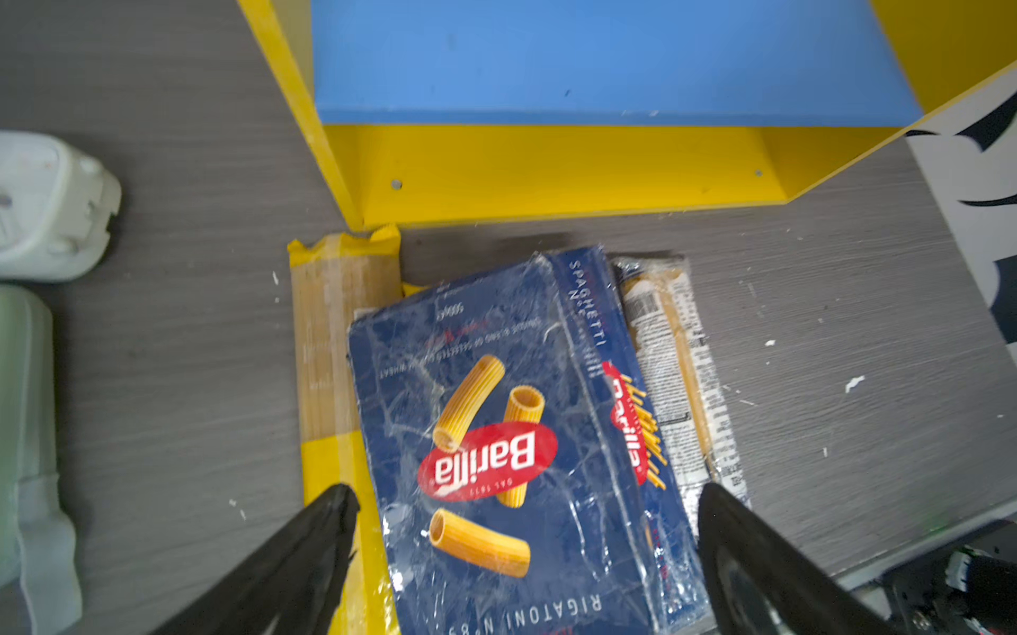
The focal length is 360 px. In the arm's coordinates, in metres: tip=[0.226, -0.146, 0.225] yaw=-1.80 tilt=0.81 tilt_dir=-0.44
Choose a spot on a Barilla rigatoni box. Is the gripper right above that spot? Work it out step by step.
Barilla rigatoni box: pixel (496, 424)
Where the gripper would land: (472, 465)
Error right in the image ≈ 0.012 m
Error up in the image ≈ 0.021 m
Image right, in the arm's axes = (cos(yaw), sin(yaw)) = (cos(-1.80), sin(-1.80)) = (-0.227, -0.974)
Image up, in the arm's axes = (-sin(yaw), cos(yaw)) = (0.974, -0.227)
Move = error right * image right + error up * image up = 0.012 * (-0.227, -0.974) + 0.021 * (0.974, -0.227) = (0.018, -0.016) m
Target = tip + move = (0.226, -0.146) + (0.018, -0.016) = (0.244, -0.162) m
Length of the move = sqrt(0.018^2 + (-0.016)^2) = 0.024 m
Lined up (within 0.02 m)? 0.024 >= 0.02, so no
